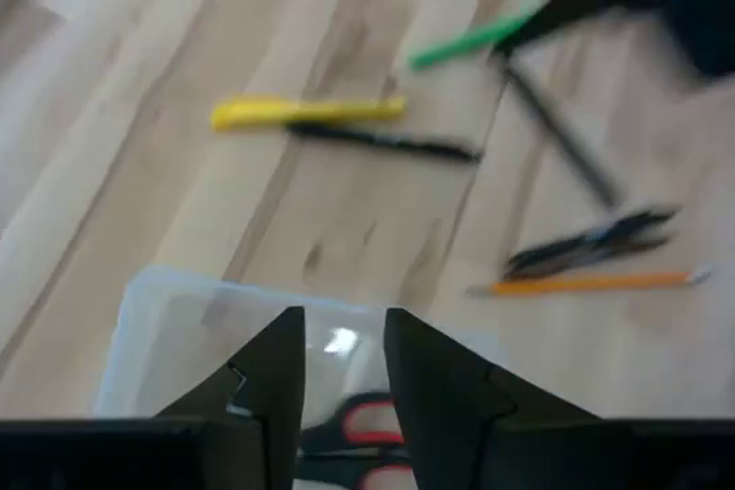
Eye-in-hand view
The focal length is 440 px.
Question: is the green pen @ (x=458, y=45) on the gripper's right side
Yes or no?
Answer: Yes

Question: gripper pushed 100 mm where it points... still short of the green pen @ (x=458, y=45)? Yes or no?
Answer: Yes

